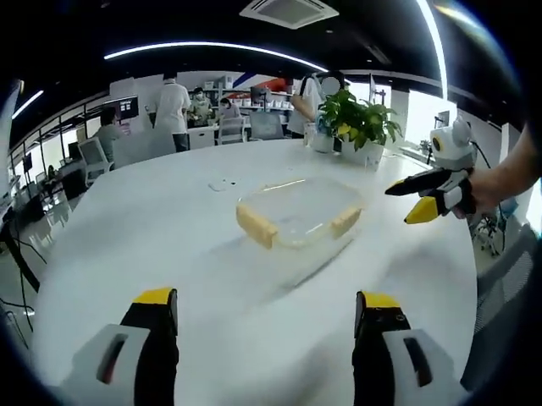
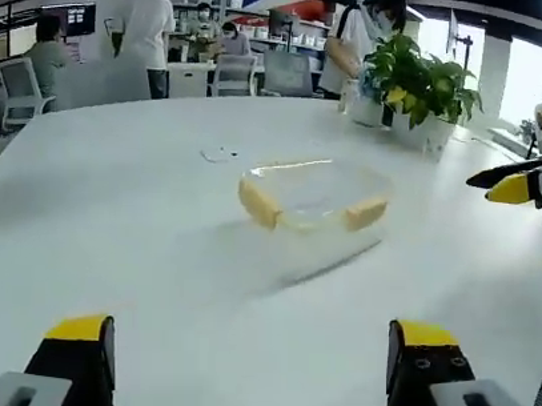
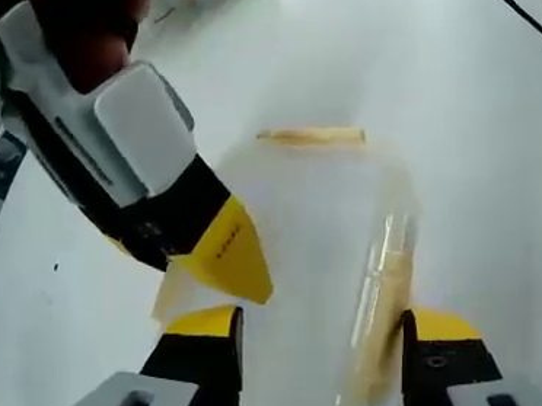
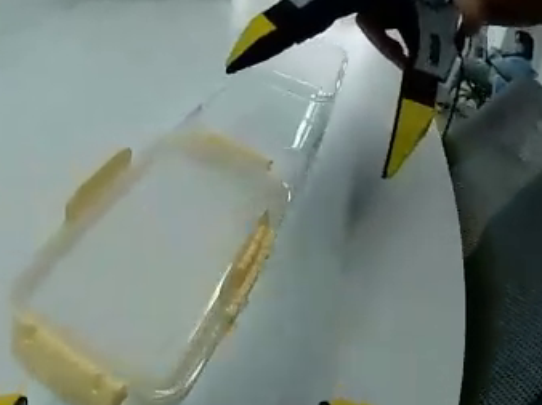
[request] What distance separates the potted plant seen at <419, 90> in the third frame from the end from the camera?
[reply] 66.6 cm
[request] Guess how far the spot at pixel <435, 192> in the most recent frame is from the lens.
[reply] 32.4 cm
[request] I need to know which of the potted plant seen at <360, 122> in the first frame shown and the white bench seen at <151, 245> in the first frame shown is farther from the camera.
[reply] The potted plant
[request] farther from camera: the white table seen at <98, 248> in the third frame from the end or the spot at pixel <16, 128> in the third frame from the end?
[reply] The spot at pixel <16, 128> in the third frame from the end
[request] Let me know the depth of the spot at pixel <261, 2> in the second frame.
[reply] 476.2 cm
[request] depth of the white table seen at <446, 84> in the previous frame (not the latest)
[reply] 21.6 cm
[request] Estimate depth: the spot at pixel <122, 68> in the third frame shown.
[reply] 7.5 cm
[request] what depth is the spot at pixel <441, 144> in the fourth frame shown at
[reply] 41.7 cm
